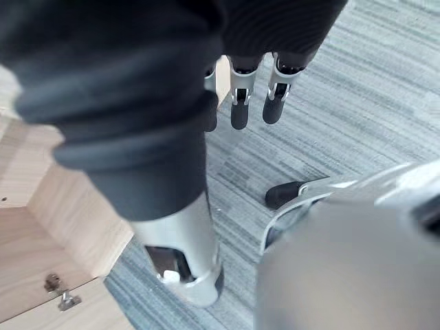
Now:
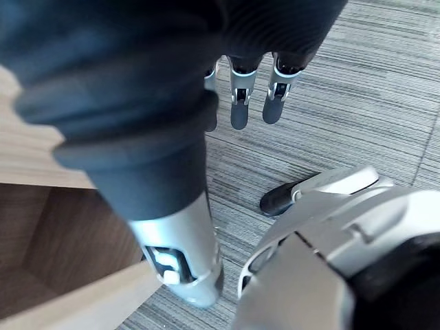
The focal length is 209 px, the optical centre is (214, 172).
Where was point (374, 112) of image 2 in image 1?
[402, 129]
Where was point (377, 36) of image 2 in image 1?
[425, 52]
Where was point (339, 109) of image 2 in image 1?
[368, 119]
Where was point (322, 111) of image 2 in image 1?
[350, 117]
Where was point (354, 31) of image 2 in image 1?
[403, 42]
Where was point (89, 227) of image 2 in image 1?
hidden
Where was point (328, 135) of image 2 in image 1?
[351, 142]
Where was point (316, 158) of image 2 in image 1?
[332, 163]
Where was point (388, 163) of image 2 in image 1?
hidden
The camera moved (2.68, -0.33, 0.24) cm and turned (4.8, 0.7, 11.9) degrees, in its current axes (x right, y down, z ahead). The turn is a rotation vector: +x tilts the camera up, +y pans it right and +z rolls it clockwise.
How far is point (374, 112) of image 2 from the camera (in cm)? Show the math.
Same point in image 1: (402, 129)
Lens distortion: small
With the camera's turn undone = (402, 129) rotated by (-4.8, -0.7, -11.9) degrees = (383, 111)
Disparity in x = 383 − 374 = 9 px, too small to triangulate
Depth ≈ 54.0 cm
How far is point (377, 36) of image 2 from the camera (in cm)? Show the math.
Same point in image 1: (425, 52)
Lens distortion: too large to triangulate
Depth ≈ 56.1 cm
